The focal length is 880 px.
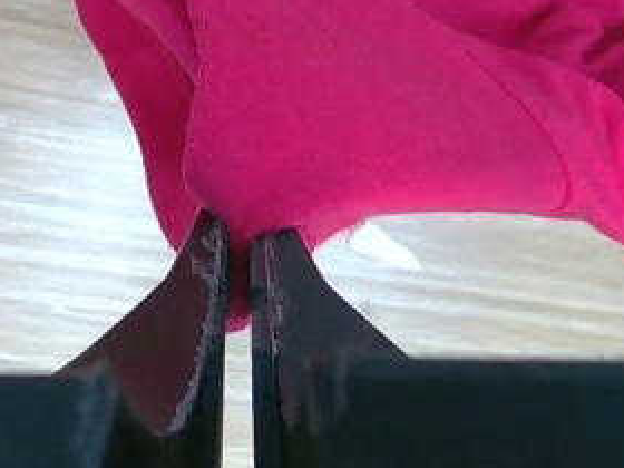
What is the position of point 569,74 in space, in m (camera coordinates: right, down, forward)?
(0.096, -0.060, 0.326)

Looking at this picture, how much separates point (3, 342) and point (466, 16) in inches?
8.84

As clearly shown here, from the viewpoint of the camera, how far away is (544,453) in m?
0.03

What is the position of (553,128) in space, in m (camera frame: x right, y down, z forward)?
(0.088, -0.039, 0.323)

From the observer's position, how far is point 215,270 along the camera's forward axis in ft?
0.37

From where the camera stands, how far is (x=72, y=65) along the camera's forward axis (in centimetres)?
31.9

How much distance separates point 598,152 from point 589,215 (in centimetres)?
3.6

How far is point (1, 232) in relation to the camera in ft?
1.09

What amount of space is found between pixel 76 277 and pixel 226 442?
11.04 inches

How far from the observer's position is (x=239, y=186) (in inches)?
5.61

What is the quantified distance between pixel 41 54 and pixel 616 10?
0.23 m

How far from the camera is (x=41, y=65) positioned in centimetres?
31.6

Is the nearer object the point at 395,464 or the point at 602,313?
the point at 395,464

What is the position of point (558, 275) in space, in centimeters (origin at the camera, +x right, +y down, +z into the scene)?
(11.3, 1.8, 41.5)

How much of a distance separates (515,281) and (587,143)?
9.2 cm

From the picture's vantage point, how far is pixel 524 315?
1.369ft

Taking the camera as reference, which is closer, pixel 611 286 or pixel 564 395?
pixel 564 395

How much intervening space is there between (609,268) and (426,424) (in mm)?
411

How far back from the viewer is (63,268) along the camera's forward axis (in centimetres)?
34.5

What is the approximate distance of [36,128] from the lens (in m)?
0.32
